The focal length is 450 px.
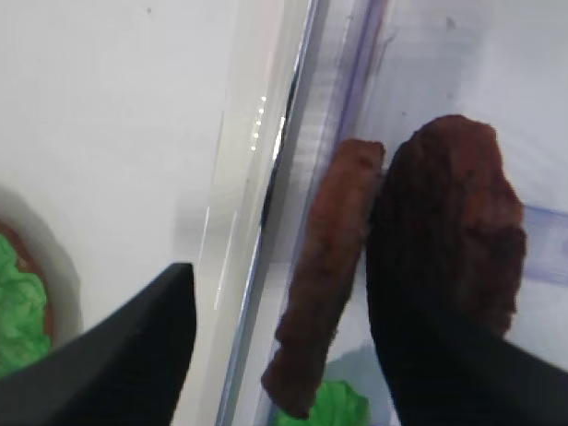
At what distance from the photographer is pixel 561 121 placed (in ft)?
0.648

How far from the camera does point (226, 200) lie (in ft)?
0.658

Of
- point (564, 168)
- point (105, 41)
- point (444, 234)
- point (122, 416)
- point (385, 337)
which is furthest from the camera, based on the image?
point (564, 168)

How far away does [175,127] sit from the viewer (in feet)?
0.629

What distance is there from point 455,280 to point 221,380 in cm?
14.6

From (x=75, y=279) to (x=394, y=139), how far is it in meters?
0.157

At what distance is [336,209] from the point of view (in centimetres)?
12.1

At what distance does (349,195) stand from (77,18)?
13.7cm

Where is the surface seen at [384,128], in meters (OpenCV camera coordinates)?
(0.044, -0.037, 0.197)

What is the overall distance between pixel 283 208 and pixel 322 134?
0.038 metres

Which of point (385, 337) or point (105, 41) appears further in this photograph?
point (105, 41)

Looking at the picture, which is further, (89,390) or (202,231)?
(202,231)

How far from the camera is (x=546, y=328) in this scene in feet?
0.734

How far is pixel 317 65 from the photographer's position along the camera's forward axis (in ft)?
0.619

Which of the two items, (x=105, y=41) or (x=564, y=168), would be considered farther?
(x=564, y=168)

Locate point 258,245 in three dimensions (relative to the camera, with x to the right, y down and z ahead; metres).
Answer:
(-0.012, 0.015, 0.207)

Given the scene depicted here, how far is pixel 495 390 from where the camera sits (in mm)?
64

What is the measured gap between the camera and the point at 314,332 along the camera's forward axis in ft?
0.389

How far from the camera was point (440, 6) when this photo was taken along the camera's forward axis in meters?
0.185

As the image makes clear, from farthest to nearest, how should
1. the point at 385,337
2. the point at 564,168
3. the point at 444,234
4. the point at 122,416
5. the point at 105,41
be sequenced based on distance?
the point at 564,168, the point at 105,41, the point at 444,234, the point at 385,337, the point at 122,416

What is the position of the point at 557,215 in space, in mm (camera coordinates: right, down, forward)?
(126, 1, 208)

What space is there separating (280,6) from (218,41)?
2.9 cm
